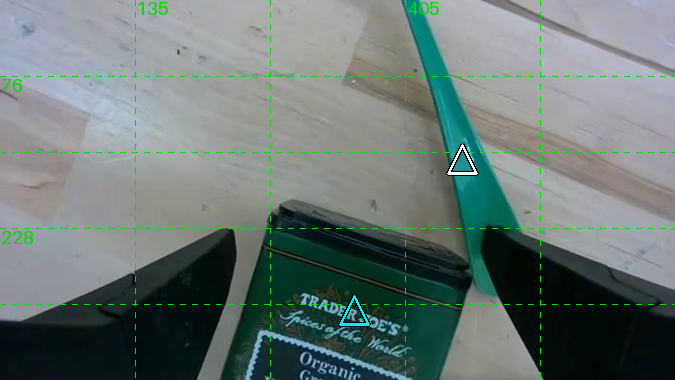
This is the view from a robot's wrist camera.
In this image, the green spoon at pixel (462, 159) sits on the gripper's right.
